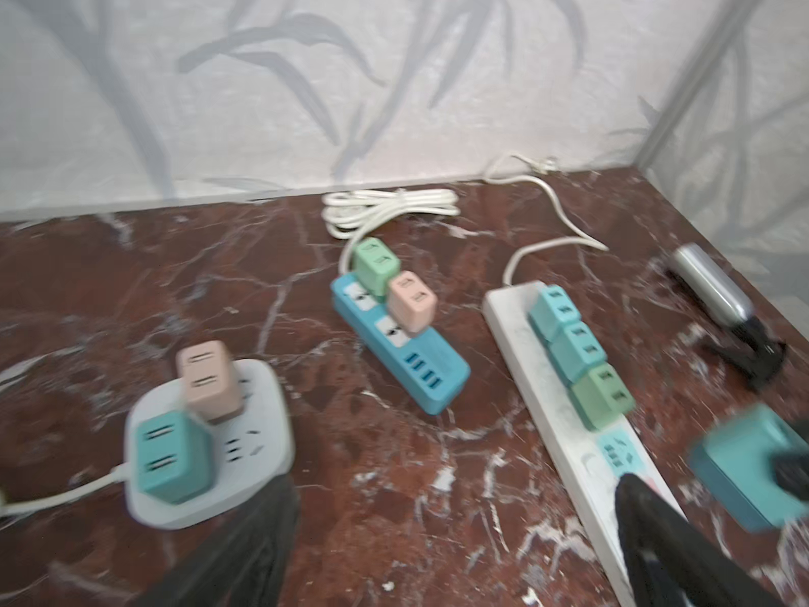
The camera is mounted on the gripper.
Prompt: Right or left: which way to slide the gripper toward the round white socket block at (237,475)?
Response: left

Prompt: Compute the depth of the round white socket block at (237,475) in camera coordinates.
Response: 24.2 centimeters

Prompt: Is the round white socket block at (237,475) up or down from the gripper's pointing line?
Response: down

